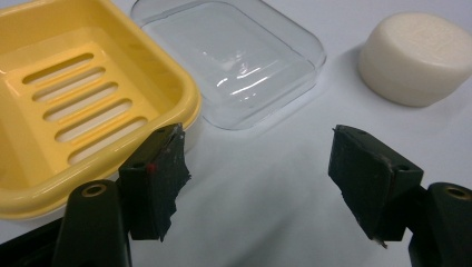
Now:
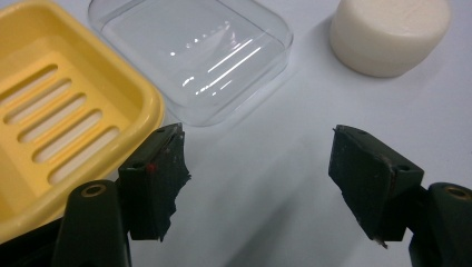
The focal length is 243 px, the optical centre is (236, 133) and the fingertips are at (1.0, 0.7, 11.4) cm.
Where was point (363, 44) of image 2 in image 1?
[395, 70]
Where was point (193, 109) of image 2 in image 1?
[223, 110]
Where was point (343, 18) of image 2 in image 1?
[375, 44]
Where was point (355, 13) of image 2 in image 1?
[388, 40]
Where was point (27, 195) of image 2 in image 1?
[44, 170]
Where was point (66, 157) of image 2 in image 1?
[90, 140]
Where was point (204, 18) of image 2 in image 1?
[240, 31]
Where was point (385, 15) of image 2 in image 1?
[418, 45]
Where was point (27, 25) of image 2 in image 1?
[71, 14]
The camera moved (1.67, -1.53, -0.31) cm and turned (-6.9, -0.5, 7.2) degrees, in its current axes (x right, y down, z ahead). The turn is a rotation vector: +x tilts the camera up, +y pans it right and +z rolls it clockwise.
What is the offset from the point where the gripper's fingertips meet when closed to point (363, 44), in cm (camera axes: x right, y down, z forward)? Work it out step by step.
In image 1: (395, 70)
Lens distortion: small
Corrected for the turn = (395, 70) rotated by (6.9, 0.5, -7.2) degrees = (394, 16)
Disparity in x = 394 - 363 = 31 px
Pixels from centre = 394 - 236 = 158 px
Depth = (focal length · move right - pixels from centre · move ahead) / disparity = (243 · 1.67 - 158 · (-0.31)) / 31 = (405.81 - (-48.98)) / 31 = 454.79 / 31 = 14.7 cm
Right of the camera ≈ 7.8 cm
Down from the camera ≈ -5.5 cm
From the fingertips = (right, down, depth) - fingertips = (7.8, -5.5, 14.7) - (1.0, 0.7, 11.4) = (6.8, -6.2, 3.3) cm
Between the fingers? no
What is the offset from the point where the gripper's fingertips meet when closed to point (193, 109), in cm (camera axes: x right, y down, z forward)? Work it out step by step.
In image 1: (223, 110)
Lens distortion: small
Corrected for the turn = (223, 110) rotated by (6.9, 0.5, -7.2) degrees = (220, 82)
Disparity in x = 220 - 193 = 27 px
Pixels from centre = 220 - 236 = -16 px
Depth = (focal length · move right - pixels from centre · move ahead) / disparity = (243 · 1.67 - (-16) · (-0.31)) / 27 = (405.81 - 4.96) / 27 = 400.85 / 27 = 14.8 cm
Right of the camera = (x - centre x) · depth / focal length = (193 - 236) · 14.8 / 243 = -2.6 cm
Down from the camera = (y - centre y) · depth / focal length = (109 - 133) · 14.8 / 243 = -1.5 cm
From the fingertips = (right, down, depth) - fingertips = (-2.6, -1.5, 14.8) - (1.0, 0.7, 11.4) = (-3.6, -2.2, 3.4) cm
Between the fingers? no
